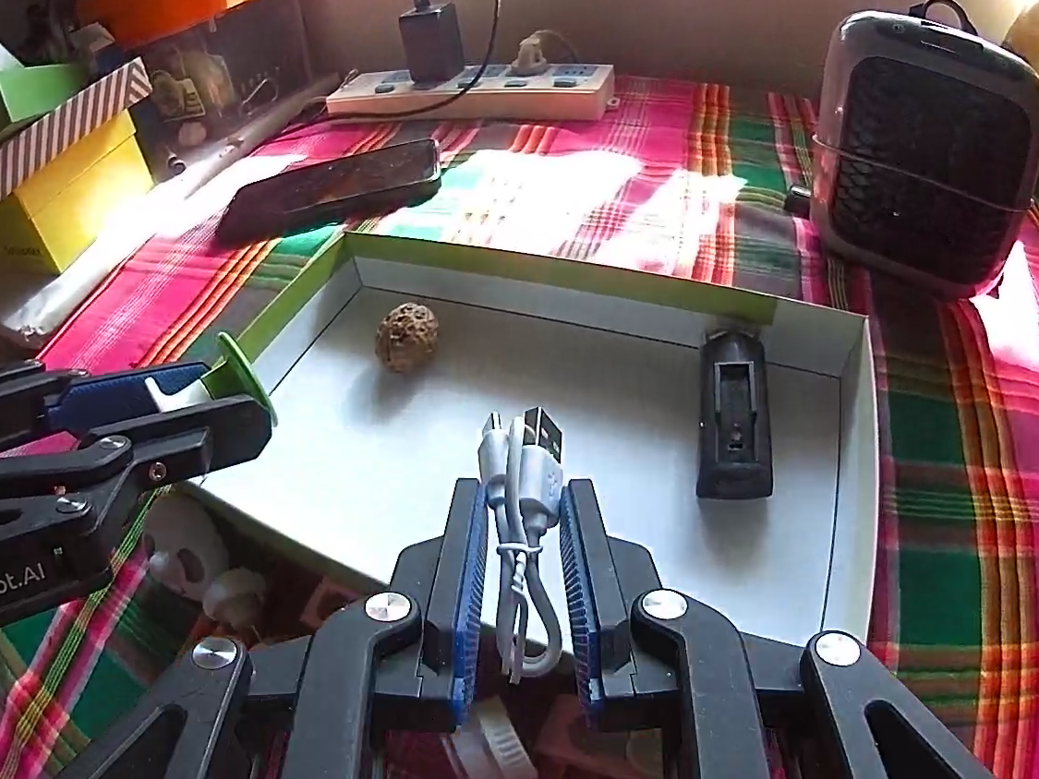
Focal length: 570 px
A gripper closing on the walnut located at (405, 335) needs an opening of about 1.0 inches.
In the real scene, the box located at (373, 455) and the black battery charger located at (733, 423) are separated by 5.3 inches, point to point.
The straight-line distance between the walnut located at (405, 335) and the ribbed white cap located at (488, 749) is 6.3 inches.
